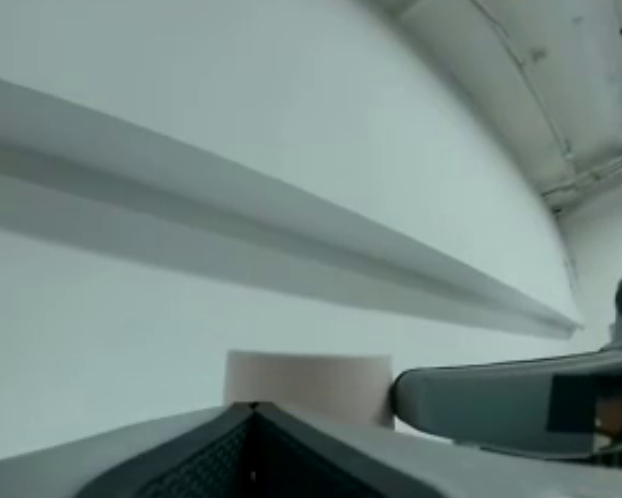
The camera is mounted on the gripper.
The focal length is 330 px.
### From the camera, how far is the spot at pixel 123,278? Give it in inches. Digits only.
19.2

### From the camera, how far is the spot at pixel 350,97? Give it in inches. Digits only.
35.8

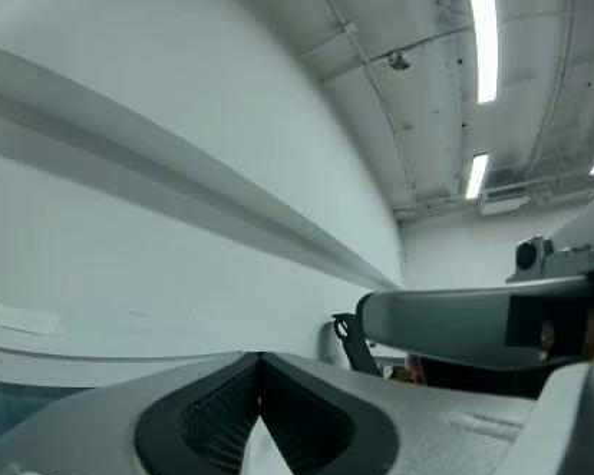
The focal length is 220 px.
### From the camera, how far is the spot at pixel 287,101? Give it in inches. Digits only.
43.2

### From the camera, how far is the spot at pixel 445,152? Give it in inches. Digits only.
116.2

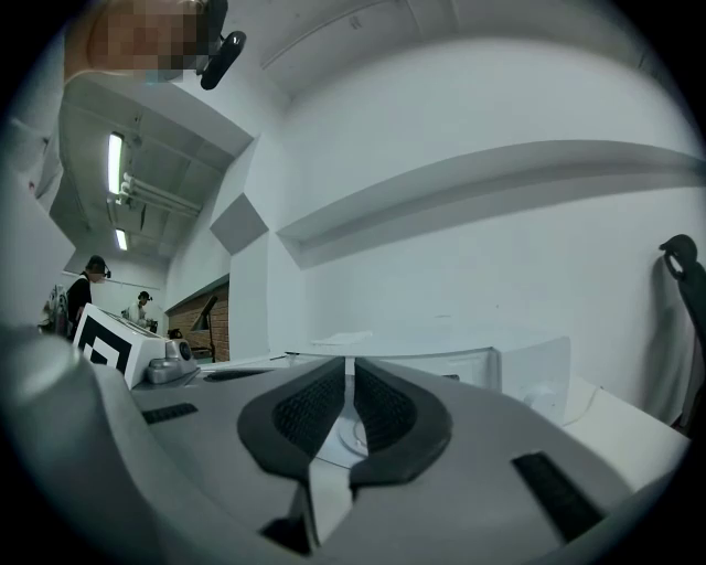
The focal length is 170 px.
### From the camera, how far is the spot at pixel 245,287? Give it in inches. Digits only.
28.3

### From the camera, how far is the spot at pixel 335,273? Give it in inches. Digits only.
28.1

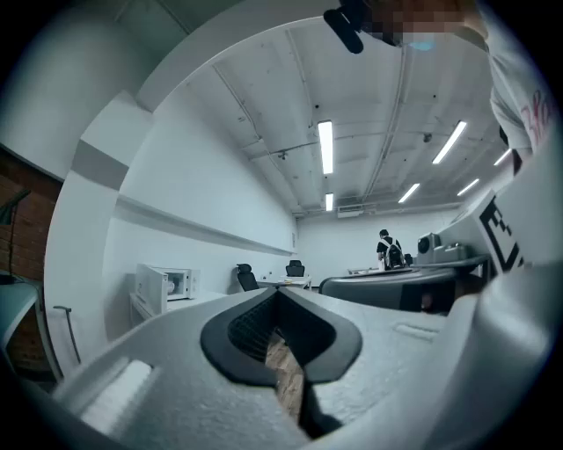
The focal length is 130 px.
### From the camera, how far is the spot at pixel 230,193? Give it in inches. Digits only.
73.2

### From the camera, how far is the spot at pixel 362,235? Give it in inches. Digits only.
183.8

